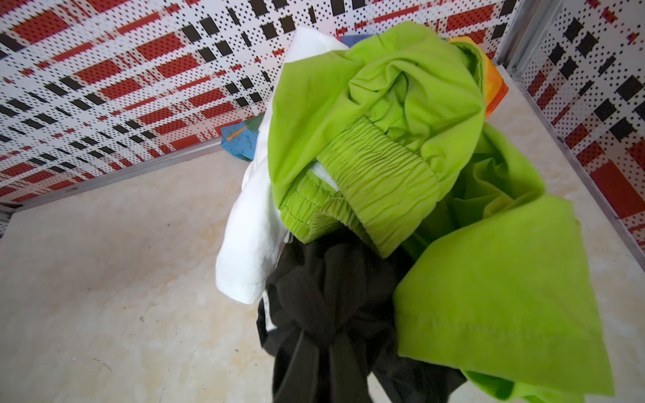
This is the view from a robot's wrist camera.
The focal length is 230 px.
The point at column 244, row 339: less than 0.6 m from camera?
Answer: Yes
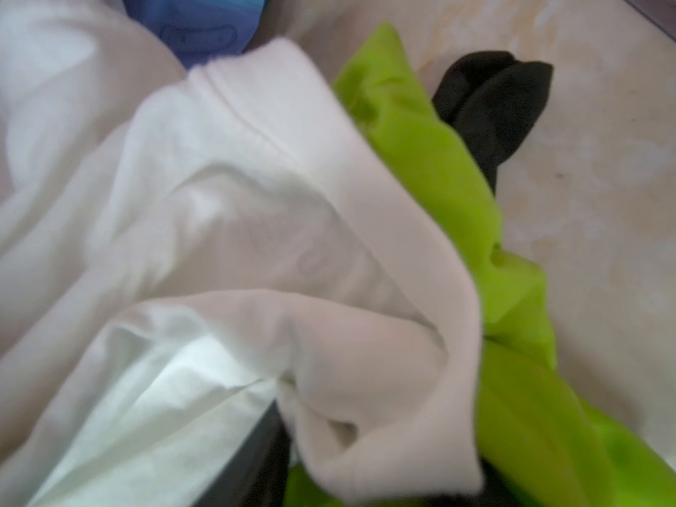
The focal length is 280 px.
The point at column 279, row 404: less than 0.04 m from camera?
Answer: No
